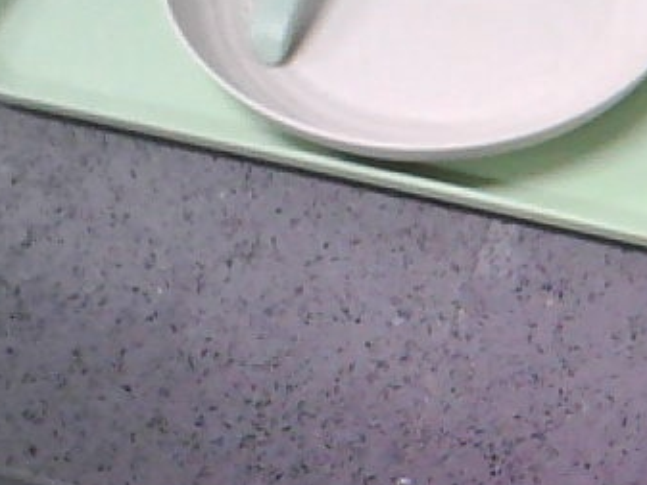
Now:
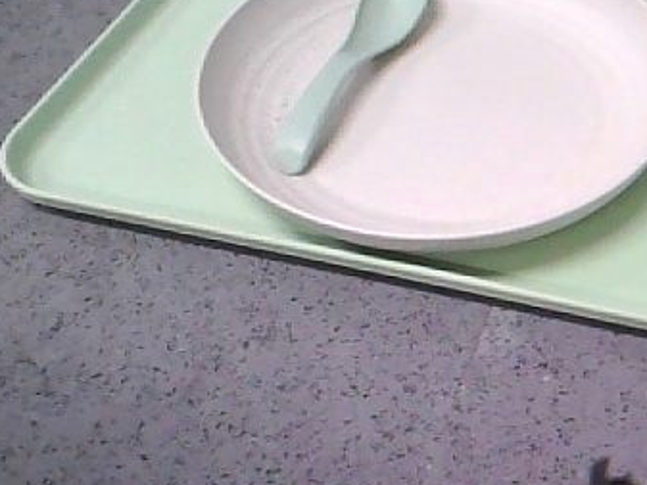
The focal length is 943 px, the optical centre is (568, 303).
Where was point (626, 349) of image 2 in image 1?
[635, 269]
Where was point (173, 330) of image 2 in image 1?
[151, 246]
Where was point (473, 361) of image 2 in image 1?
[471, 282]
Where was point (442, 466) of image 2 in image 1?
[440, 399]
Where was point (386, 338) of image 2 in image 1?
[379, 256]
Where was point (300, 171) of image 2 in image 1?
[279, 61]
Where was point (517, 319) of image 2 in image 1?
[518, 234]
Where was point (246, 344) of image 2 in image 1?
[230, 261]
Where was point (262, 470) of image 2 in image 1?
[251, 402]
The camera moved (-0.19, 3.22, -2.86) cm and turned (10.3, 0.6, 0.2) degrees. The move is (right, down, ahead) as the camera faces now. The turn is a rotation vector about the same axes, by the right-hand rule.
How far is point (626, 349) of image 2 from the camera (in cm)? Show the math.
In image 1: (635, 269)
Lens distortion: small
With the camera's turn undone = (635, 269) rotated by (-10.3, -0.6, -0.2) degrees = (626, 439)
Parallax in y = 439 − 349 = 90 px
Pixels from centre = 439 − 303 = 136 px
Depth = (focal length × move down − pixels from centre × move ahead) / parallax = (943 × 3.22 − 136 × (-2.86)) / 90 = (3036.46 − (-388.96)) / 90 = 3425.42 / 90 = 38.1 cm
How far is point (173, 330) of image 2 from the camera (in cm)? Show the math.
In image 1: (151, 246)
Lens distortion: small
With the camera's turn undone = (151, 246) rotated by (-10.3, -0.6, -0.2) degrees = (137, 418)
Parallax in y = 418 − 330 = 88 px
Pixels from centre = 418 − 303 = 115 px
Depth = (focal length × move down − pixels from centre × move ahead) / parallax = (943 × 3.22 − 115 × (-2.86)) / 88 = (3036.46 − (-328.9)) / 88 = 3365.36 / 88 = 38.2 cm
